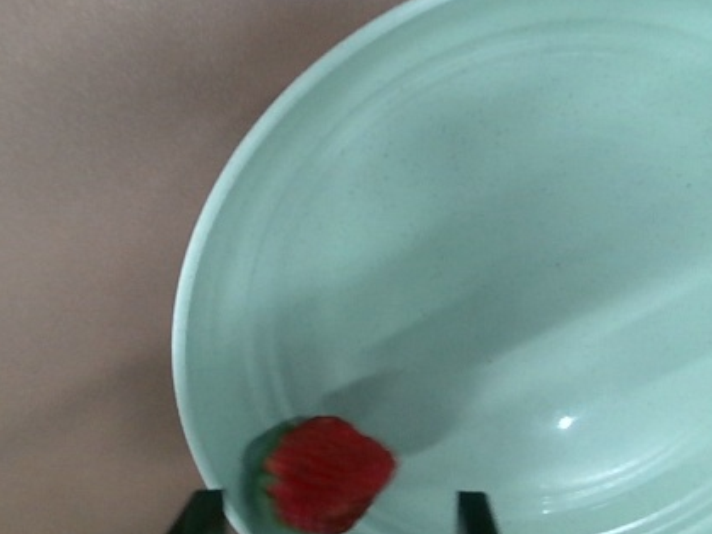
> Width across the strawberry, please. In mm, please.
29 millimeters
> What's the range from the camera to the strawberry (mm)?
172 millimeters
